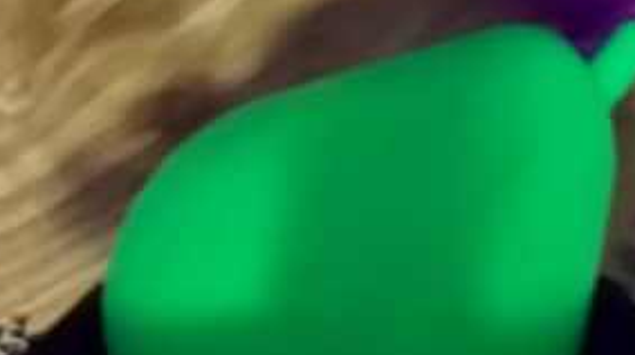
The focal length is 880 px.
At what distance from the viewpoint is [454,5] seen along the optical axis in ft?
0.64

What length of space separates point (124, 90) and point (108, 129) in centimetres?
1.0

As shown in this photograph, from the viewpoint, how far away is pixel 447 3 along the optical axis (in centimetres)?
19.4

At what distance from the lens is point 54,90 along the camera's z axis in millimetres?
209

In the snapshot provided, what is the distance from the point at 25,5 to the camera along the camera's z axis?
0.21m

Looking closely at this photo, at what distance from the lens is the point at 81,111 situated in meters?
0.21

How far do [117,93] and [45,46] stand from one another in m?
0.02

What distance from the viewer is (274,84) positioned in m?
0.20

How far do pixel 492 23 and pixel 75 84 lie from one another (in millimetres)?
101

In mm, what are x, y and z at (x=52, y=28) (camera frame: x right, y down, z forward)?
(-66, -36, 207)

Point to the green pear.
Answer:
(369,293)

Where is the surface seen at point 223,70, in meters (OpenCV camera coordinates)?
(-0.022, -0.025, 0.204)

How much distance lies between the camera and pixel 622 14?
0.19 meters

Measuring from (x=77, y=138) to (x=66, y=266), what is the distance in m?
0.03

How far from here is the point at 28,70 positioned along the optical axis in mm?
209
